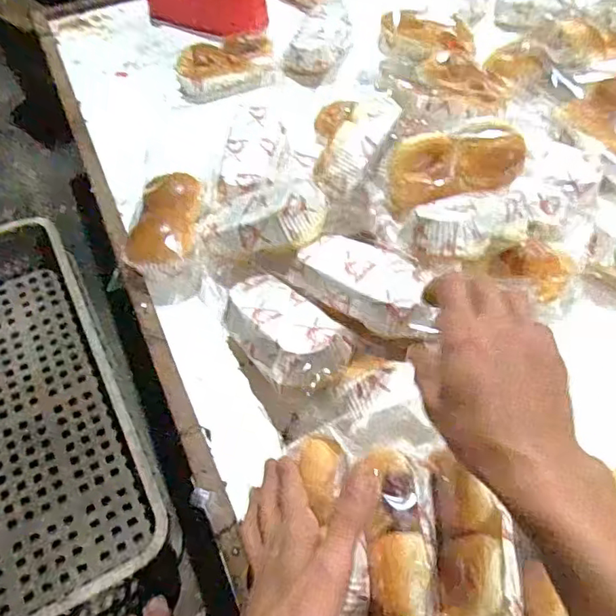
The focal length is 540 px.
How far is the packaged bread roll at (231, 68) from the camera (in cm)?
75.6
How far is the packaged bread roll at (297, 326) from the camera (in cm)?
48.4
